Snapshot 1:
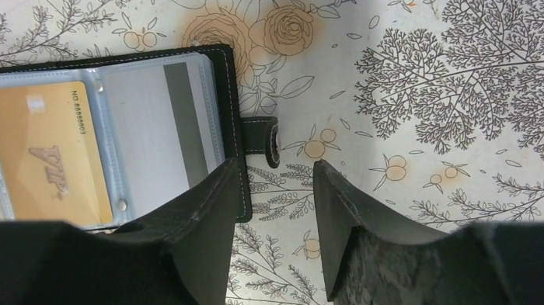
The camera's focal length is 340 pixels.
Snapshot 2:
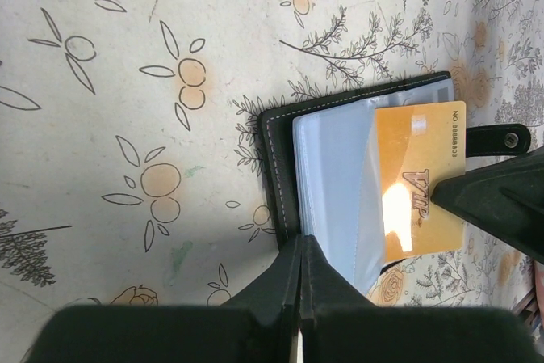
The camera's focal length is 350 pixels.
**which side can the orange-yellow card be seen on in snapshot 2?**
Right.

